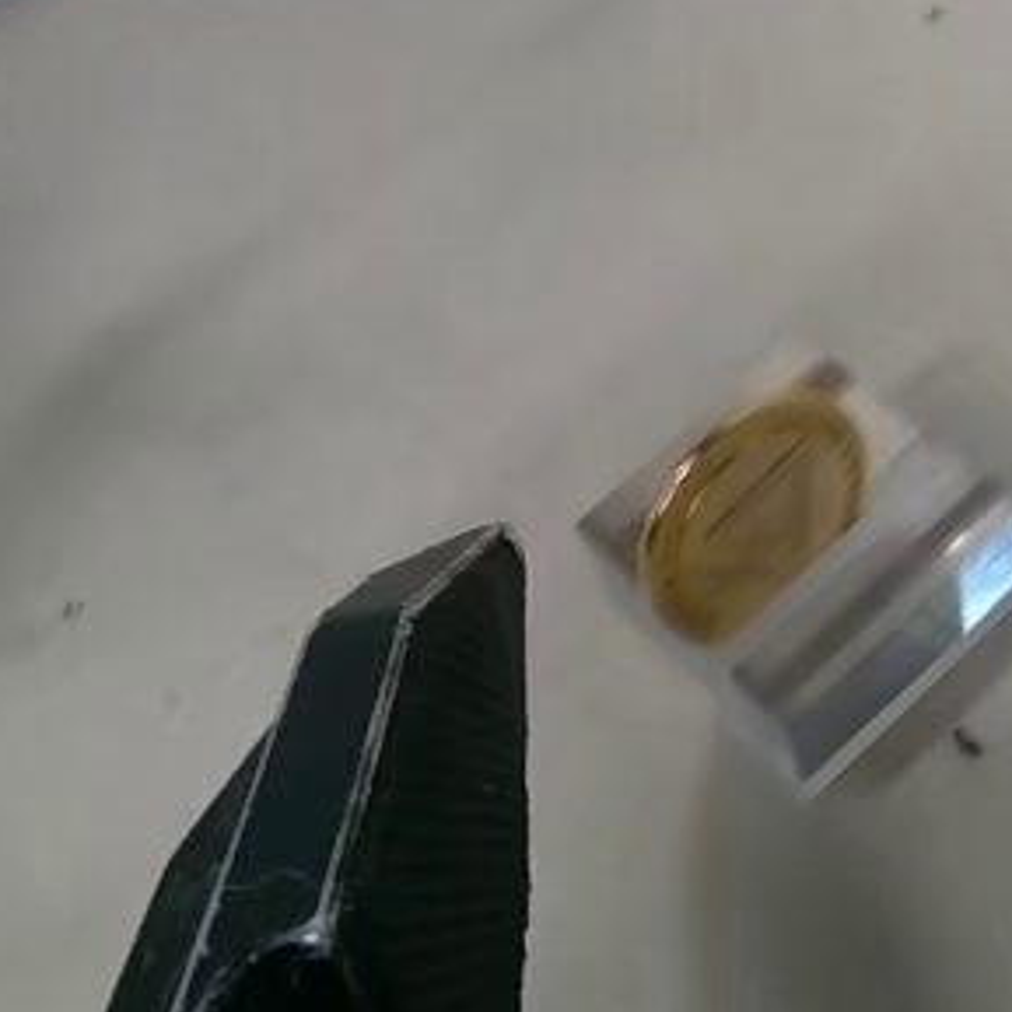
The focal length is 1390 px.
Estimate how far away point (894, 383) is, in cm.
14.0
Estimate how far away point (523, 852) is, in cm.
9.2
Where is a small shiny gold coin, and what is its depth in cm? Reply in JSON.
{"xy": [772, 481], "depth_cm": 12.4}
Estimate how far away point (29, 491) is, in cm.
15.3
